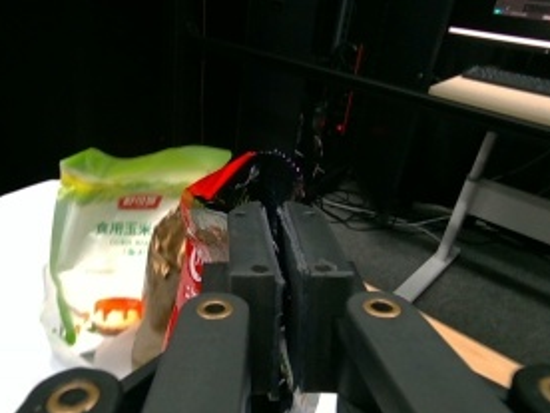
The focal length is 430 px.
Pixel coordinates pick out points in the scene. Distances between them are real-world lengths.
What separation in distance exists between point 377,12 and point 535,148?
2.733 ft

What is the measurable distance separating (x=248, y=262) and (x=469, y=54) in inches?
71.75

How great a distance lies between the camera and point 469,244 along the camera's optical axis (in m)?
1.986

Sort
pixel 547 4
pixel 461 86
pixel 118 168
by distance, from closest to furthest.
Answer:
pixel 118 168 < pixel 461 86 < pixel 547 4

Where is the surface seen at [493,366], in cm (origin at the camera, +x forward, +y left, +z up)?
(48.1, -23.1, -17.0)

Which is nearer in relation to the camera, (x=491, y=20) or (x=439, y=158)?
(x=491, y=20)

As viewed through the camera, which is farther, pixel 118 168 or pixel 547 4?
pixel 547 4

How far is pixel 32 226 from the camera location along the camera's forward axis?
1.768 ft

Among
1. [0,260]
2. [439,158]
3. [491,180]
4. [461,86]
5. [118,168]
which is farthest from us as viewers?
[439,158]

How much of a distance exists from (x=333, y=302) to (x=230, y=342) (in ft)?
0.077

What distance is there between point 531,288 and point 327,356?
1974mm

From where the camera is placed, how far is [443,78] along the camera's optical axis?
161.8 cm

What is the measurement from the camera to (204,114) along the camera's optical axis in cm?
164.2

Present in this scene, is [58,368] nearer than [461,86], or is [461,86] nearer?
[58,368]

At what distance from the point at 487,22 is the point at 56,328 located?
1561 millimetres

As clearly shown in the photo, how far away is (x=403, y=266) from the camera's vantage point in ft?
5.805

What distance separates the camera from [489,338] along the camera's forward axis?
4.868 feet

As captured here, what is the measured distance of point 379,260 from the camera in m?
1.781

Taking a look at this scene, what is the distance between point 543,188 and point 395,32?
831 millimetres

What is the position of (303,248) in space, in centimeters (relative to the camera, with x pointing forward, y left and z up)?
(8.6, -0.5, -0.8)

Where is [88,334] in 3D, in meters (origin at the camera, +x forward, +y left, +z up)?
(0.358, 0.160, -0.110)

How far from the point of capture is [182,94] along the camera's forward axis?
151.1 cm

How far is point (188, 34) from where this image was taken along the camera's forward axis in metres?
1.426
